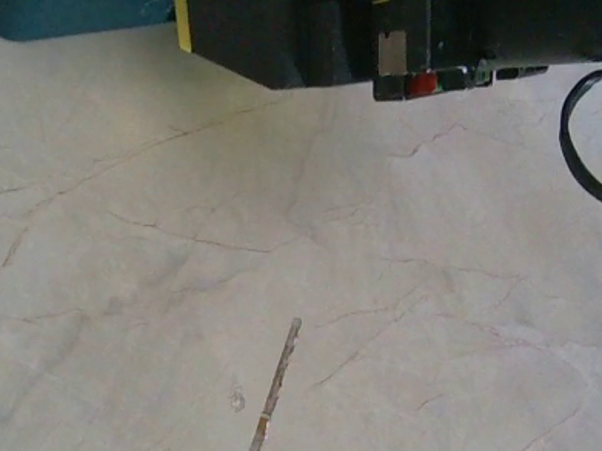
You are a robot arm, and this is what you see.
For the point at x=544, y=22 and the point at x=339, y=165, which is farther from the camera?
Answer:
The point at x=339, y=165
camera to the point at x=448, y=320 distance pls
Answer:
Roughly 266 mm
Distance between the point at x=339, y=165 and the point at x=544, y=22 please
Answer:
Roughly 122 mm
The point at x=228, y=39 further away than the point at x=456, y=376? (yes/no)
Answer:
No
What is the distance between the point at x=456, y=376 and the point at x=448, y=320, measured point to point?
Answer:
Roughly 24 mm
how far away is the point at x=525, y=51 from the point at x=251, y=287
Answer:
Roughly 107 mm
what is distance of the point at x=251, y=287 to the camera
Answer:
Roughly 205 mm
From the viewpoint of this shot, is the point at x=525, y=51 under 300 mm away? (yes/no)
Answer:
Yes
